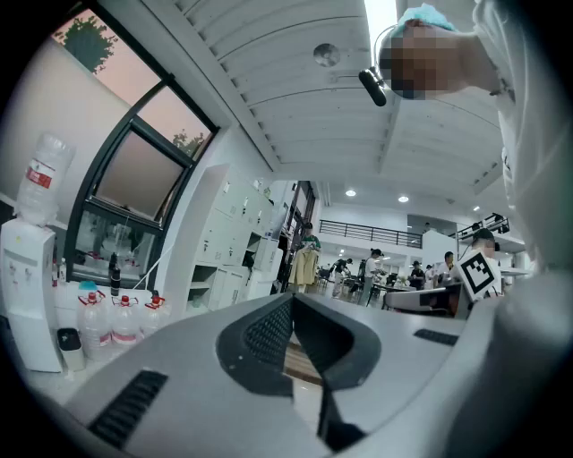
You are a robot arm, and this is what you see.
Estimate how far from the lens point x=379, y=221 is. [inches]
182.0
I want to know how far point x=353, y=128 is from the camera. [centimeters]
142.1
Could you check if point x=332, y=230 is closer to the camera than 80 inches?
nope
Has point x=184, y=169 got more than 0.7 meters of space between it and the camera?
yep
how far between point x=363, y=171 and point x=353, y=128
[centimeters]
73.7
